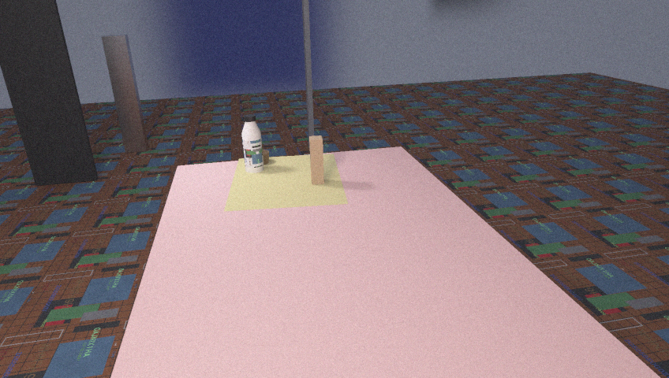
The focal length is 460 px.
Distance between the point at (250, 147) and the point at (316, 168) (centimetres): 20.1 cm
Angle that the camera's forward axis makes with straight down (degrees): 67 deg
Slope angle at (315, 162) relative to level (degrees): 90 deg
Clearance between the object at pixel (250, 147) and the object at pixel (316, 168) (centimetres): 15.5 cm
